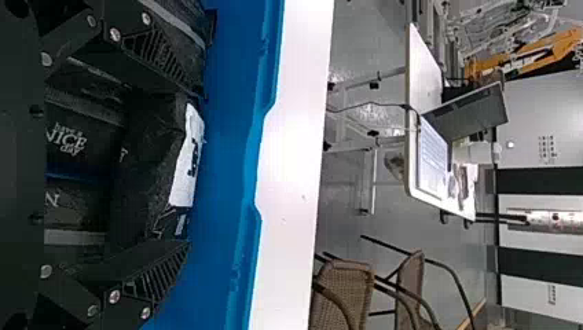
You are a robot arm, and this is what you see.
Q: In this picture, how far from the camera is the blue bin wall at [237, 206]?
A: About 21.8 cm
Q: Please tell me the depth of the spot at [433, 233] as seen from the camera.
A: About 373.1 cm
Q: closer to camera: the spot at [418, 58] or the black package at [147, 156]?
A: The black package at [147, 156]
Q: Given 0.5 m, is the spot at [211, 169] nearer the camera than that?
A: Yes
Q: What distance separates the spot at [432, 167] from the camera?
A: About 104.3 cm
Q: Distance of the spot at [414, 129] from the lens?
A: About 92.6 cm
